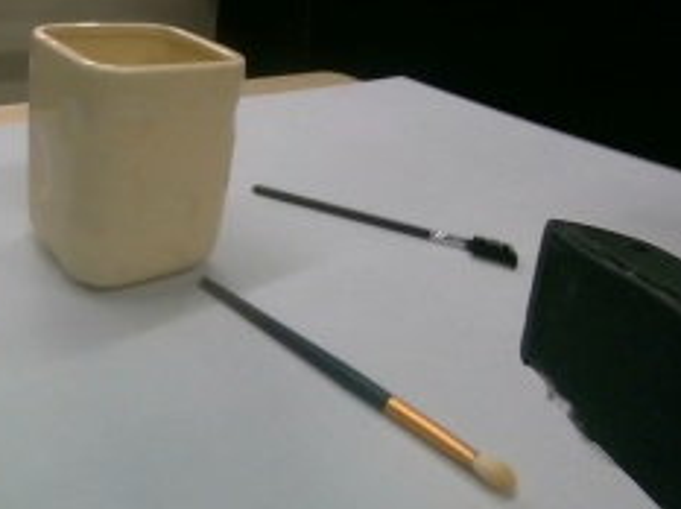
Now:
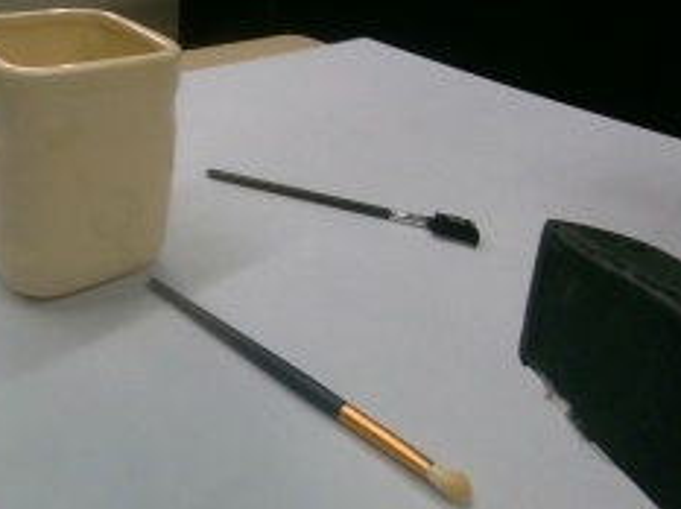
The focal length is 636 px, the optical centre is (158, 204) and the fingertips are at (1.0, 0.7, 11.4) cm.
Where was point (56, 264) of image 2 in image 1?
[117, 256]
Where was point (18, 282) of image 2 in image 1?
[80, 270]
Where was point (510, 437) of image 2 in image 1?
[551, 436]
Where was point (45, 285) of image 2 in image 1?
[105, 275]
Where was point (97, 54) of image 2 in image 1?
[167, 60]
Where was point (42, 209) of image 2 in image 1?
[109, 199]
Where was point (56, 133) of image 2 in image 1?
[130, 128]
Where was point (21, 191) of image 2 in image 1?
[92, 181]
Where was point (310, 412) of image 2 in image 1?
[357, 404]
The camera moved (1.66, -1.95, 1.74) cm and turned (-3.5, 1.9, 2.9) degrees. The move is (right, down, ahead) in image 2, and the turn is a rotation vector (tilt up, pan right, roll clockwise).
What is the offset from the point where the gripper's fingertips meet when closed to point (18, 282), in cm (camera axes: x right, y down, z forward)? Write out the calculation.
Same point in image 1: (80, 270)
Lens distortion: small
With the camera's turn undone = (80, 270) rotated by (3.5, -1.9, -2.9) degrees = (61, 236)
Parallax in y = 236 - 282 = -46 px
Pixels from centre = 236 - 204 = 32 px
Depth = (focal length * move down - pixels from centre * move ahead) / parallax = (636 * (-1.95) - 32 * 1.74) / (-46) = (-1240.2 - 55.68) / (-46) = -1295.88 / (-46) = 28.2 cm
Right of the camera = (x - centre x) * depth / focal length = (18 - 158) * 28.2 / 636 = -6.2 cm
Down from the camera = (y - centre y) * depth / focal length = (282 - 204) * 28.2 / 636 = 3.5 cm
Offset = (right, down, depth) - fingertips = (-6.2, 3.5, 28.2) - (1.0, 0.7, 11.4) = (-7.2, 2.8, 16.8) cm
Is that point where the fingertips would close? no
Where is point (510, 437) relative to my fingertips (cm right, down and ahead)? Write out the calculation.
Same point in image 1: (551, 436)
Lens distortion: small
With the camera's turn undone = (551, 436) rotated by (3.5, -1.9, -2.9) degrees = (525, 370)
Parallax in y = 370 - 437 = -67 px
Pixels from centre = 370 - 204 = 166 px
Depth = (focal length * move down - pixels from centre * move ahead) / parallax = (636 * (-1.95) - 166 * 1.74) / (-67) = (-1240.2 - 288.84) / (-67) = -1529.04 / (-67) = 22.8 cm
Right of the camera = (x - centre x) * depth / focal length = (510 - 158) * 22.8 / 636 = 12.6 cm
Down from the camera = (y - centre y) * depth / focal length = (437 - 204) * 22.8 / 636 = 8.4 cm
Offset = (right, down, depth) - fingertips = (12.6, 8.4, 22.8) - (1.0, 0.7, 11.4) = (11.6, 7.7, 11.4) cm
Is that point where the fingertips would close? no
